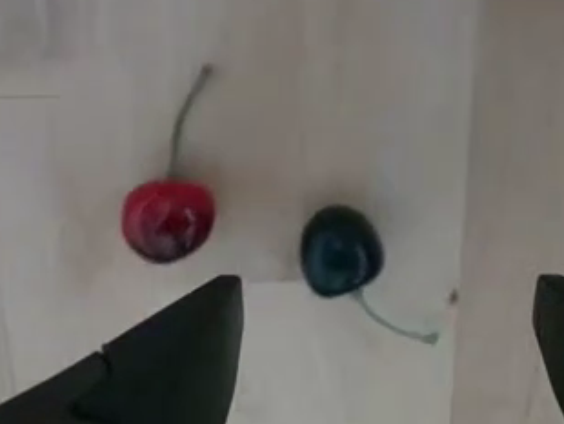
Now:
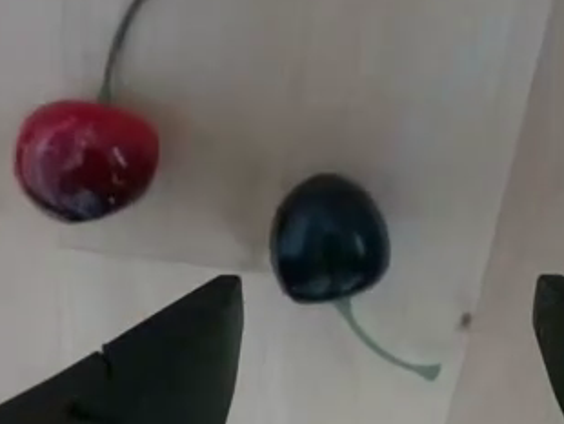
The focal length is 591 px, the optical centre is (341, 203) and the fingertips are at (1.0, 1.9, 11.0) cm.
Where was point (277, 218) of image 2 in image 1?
[302, 240]
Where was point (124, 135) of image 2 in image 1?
[190, 199]
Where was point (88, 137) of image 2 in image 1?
[166, 205]
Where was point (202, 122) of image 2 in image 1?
[242, 178]
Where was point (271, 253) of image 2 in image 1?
[301, 265]
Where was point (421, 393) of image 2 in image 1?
[425, 356]
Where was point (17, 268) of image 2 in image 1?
[127, 301]
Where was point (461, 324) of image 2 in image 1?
[450, 301]
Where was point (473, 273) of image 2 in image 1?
[453, 262]
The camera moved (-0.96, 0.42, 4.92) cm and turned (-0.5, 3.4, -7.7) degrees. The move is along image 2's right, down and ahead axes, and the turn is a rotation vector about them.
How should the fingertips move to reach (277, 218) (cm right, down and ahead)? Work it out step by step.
Match in image 1: (302, 240)
Lens distortion: small
With the camera's turn undone = (302, 240) rotated by (0.5, -3.4, 7.7) degrees = (262, 227)
Parallax in x = 262 - 277 = -15 px
Pixels from centre = 262 - 341 = -79 px
Depth = (focal length · move right - pixels from centre · move ahead) / parallax = (591 · (-0.96) - (-79) · 4.92) / (-15) = (-567.36 - (-388.68)) / (-15) = -178.68 / (-15) = 11.9 cm
Right of the camera = (x - centre x) · depth / focal length = (277 - 341) · 11.9 / 591 = -1.3 cm
Down from the camera = (y - centre y) · depth / focal length = (218 - 203) · 11.9 / 591 = 0.3 cm
From the fingertips = (right, down, depth) - fingertips = (-1.3, 0.3, 11.9) - (1.0, 1.9, 11.0) = (-2.3, -1.6, 0.9) cm
Between the fingers? maybe
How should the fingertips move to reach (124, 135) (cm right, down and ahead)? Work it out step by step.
Match in image 1: (190, 199)
Lens distortion: small
With the camera's turn undone = (190, 199) rotated by (0.5, -3.4, 7.7) degrees = (154, 171)
Parallax in y = 171 - 135 = 36 px
Pixels from centre = 171 - 203 = -32 px
Depth = (focal length · move down - pixels from centre · move ahead) / parallax = (591 · 0.42 - (-32) · 4.92) / 36 = (248.22 - (-157.44)) / 36 = 405.66 / 36 = 11.3 cm
Right of the camera = (x - centre x) · depth / focal length = (124 - 341) · 11.3 / 591 = -4.1 cm
Down from the camera = (y - centre y) · depth / focal length = (135 - 203) · 11.3 / 591 = -1.3 cm
From the fingertips = (right, down, depth) - fingertips = (-4.1, -1.3, 11.3) - (1.0, 1.9, 11.0) = (-5.1, -3.2, 0.3) cm
Between the fingers? no
